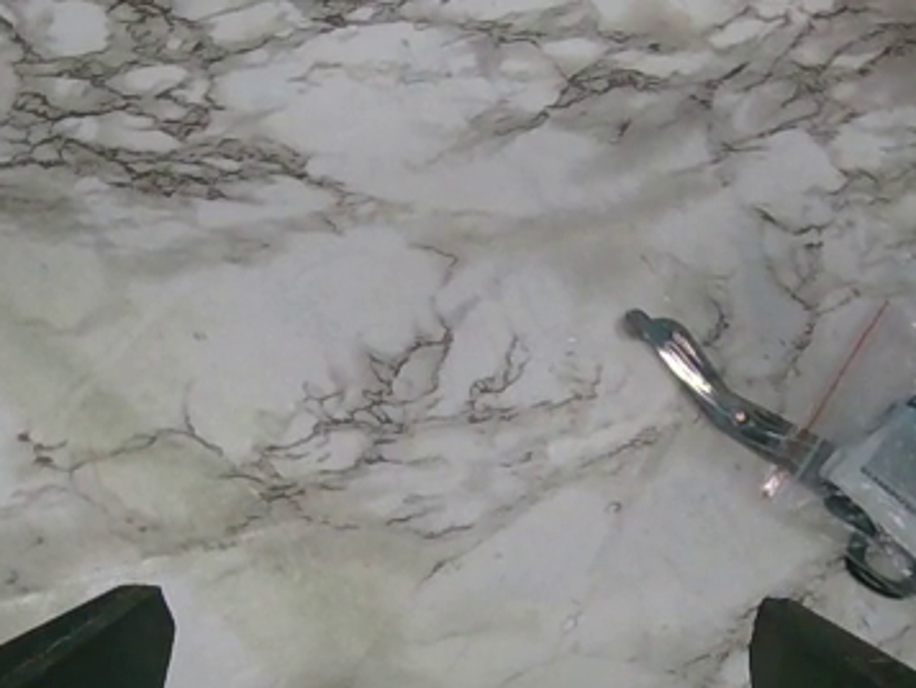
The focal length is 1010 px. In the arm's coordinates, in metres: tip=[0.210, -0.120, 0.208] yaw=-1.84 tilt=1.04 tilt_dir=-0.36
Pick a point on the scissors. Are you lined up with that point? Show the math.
Scissors: pixel (876, 560)
Where the gripper would land if it went straight down: (383, 642)
Offset right in the picture ≈ 0.181 m
Offset up in the picture ≈ 0.029 m
Picture right, in the arm's axes = (cos(yaw), sin(yaw)) = (cos(-1.84), sin(-1.84)) = (-0.266, -0.964)
Picture up, in the arm's axes = (-sin(yaw), cos(yaw)) = (0.964, -0.266)
Move = offset right × picture right + offset up × picture up = 0.181 × (-0.266, -0.964) + 0.029 × (0.964, -0.266) = (-0.020, -0.182) m
Target = tip + move = (0.210, -0.120) + (-0.020, -0.182) = (0.190, -0.302) m
Distance to move = √((-0.020)² + (-0.182)²) = 0.183 m
Lined up (within 0.02 m)? 0.183 ≥ 0.02, so no
